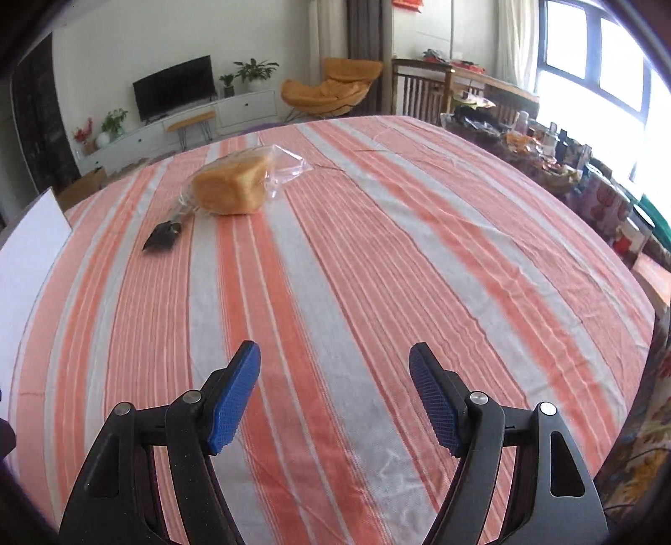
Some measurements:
Operator: Give an estimate of the distance between the spot at pixel (146,382) and the bread at (231,191). In m, please.
Robot: Roughly 0.182 metres
Operator: the depth at the spot at pixel (329,140) (m)?
Robot: Roughly 0.404 metres
Operator: Which is nearer to us in this shot, the spot at pixel (219,144) or the bread at (231,191)?
Robot: The bread at (231,191)
Operator: Depth reading at the spot at pixel (448,247) (m)?
Robot: Roughly 0.210 metres
Operator: need distance the spot at pixel (448,247) to the spot at pixel (219,144)
In m, please.
Robot: Roughly 0.476 metres
Operator: Which is the more distant of the spot at pixel (221,180) and the spot at pixel (508,268)?
Robot: The spot at pixel (221,180)
Operator: Determine whether the spot at pixel (548,276) is located at a distance greater than 0.43 metres from the camera. Reply YES or NO.
Robot: NO
Operator: What's the distance between the spot at pixel (329,140) and the spot at pixel (548,276) (m)?
Robot: Roughly 0.386 metres
